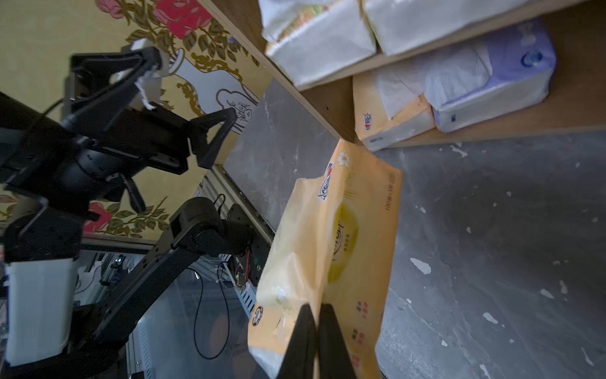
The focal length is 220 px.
> What's the z-distance of the surface at [415, 101] from the camera?
A. 25.2 centimeters
B. 15.0 centimeters
A
> Depth estimate for the surface at [193, 207], please.
A. 37.7 centimeters
B. 19.3 centimeters
A
> which one is more distant the surface at [117, 76] or the surface at [461, 220]
A. the surface at [461, 220]
B. the surface at [117, 76]
A
> What's nearer the camera in this picture, the surface at [489, 359] or the surface at [385, 187]?
A. the surface at [385, 187]
B. the surface at [489, 359]
A
> How far off is the surface at [355, 15] from whoever took this picture?
A. 15.4 centimeters
B. 10.9 centimeters
A
